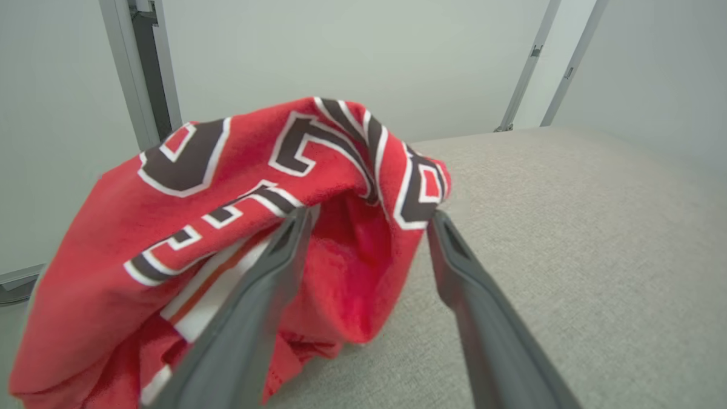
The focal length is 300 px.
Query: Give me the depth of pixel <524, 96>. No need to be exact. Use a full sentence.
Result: The range from the camera to pixel <524, 96> is 97 centimetres.
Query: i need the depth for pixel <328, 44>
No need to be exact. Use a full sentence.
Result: Pixel <328, 44> sits 59 centimetres from the camera.
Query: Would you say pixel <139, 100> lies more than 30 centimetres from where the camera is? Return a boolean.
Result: true
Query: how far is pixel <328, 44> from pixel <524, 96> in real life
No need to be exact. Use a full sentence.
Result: The direct distance between pixel <524, 96> and pixel <328, 44> works out to 72 centimetres.
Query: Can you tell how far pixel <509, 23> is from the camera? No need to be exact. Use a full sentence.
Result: Pixel <509, 23> has a depth from the camera of 83 centimetres.
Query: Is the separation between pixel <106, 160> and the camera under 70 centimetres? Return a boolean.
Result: true
